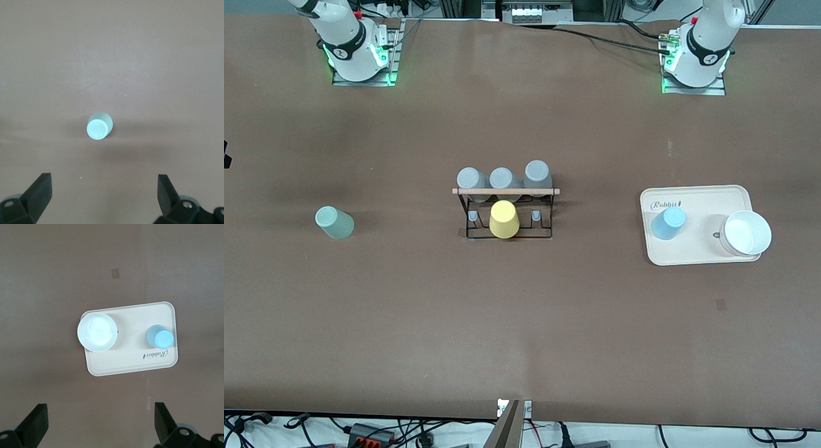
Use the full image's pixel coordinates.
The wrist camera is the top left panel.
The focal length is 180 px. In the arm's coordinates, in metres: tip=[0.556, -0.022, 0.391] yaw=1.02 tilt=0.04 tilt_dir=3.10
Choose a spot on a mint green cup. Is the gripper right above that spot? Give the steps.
Mint green cup: pixel (99, 127)
Spot straight below the gripper: (116, 121)
Gap right in the picture ~ -0.042 m
Gap up in the picture ~ -0.002 m
Picture right, in the arm's axes = (cos(yaw), sin(yaw)) = (cos(1.02), sin(1.02)) = (0.523, 0.852)
Picture up, in the arm's axes = (-sin(yaw), cos(yaw)) = (-0.852, 0.523)
Move = gap right * picture right + gap up * picture up = -0.042 * (0.523, 0.852) + (-0.002) * (-0.852, 0.523) = (-0.020, -0.037) m
New position = tip + move = (0.556, -0.022) + (-0.020, -0.037) = (0.536, -0.059) m
Length of the move = sqrt((-0.020)**2 + (-0.037)**2) = 0.042 m
Lined up (within 0.02 m)? 0.042 >= 0.02, so no
